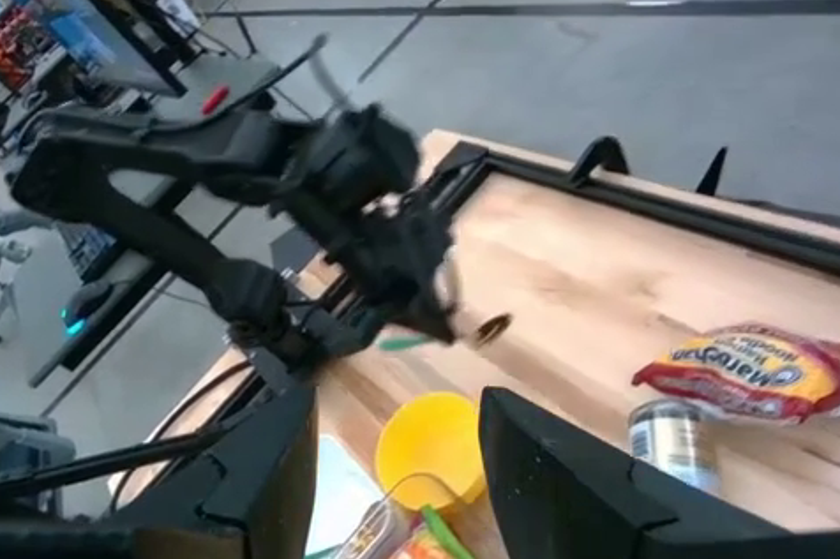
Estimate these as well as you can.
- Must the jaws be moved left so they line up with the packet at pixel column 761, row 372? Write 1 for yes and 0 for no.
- 0
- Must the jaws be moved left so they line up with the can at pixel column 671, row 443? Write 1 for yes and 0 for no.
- 0
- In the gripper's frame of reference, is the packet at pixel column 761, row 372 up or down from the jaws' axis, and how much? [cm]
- Shift 13.0 cm down.
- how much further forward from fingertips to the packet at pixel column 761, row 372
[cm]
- 27.3 cm along the approach axis.
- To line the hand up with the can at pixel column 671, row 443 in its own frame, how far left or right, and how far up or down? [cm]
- Move 22.9 cm right and 18.5 cm down.
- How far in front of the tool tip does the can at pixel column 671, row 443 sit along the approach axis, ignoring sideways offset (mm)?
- The can at pixel column 671, row 443 is 267 mm ahead.
